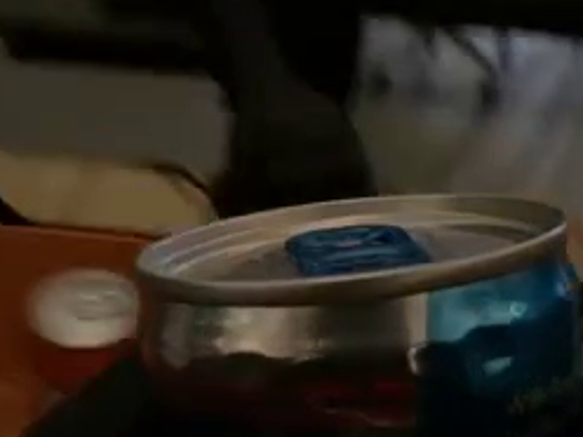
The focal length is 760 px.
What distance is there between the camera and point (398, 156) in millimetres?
2321

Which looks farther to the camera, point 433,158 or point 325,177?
point 433,158

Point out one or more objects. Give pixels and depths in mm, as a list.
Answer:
- soda can [365, 358]: 72 mm

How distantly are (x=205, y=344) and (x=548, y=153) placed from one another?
247.2 centimetres

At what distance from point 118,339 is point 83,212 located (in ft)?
0.96

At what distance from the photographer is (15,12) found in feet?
2.60

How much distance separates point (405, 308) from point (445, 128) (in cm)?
246.2

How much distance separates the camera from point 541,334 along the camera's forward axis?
0.08 meters

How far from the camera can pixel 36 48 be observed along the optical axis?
804 mm

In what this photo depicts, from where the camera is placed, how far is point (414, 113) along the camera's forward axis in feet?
8.27

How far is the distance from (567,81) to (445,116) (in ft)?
1.94

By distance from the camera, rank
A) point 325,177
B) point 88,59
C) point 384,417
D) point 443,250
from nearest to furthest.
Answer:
1. point 384,417
2. point 443,250
3. point 325,177
4. point 88,59

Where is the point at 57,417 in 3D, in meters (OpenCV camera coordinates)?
(-0.024, 0.021, 0.078)

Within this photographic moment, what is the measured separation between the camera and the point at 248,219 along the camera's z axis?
11.2 cm

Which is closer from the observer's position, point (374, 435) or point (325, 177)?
point (374, 435)

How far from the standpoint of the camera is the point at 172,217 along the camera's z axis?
62.9 cm

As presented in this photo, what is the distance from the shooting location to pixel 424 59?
2836 mm

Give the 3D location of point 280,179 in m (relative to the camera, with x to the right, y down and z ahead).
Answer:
(-0.006, -0.022, 0.448)
